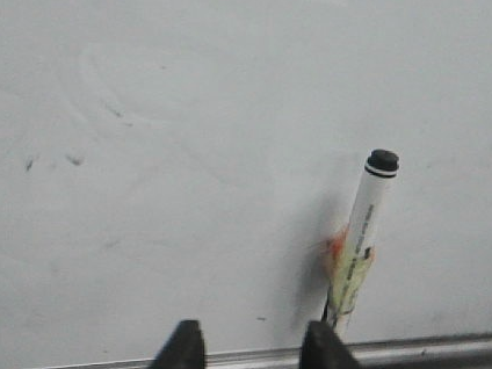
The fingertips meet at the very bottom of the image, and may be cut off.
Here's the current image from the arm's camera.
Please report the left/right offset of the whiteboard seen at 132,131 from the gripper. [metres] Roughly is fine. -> left: 0.05 metres
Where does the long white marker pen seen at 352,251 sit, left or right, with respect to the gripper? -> right
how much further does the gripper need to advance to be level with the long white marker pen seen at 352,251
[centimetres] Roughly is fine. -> 16 centimetres
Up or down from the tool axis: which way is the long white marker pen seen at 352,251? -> down
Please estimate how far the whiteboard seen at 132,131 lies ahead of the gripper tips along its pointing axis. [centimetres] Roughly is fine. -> 14 centimetres
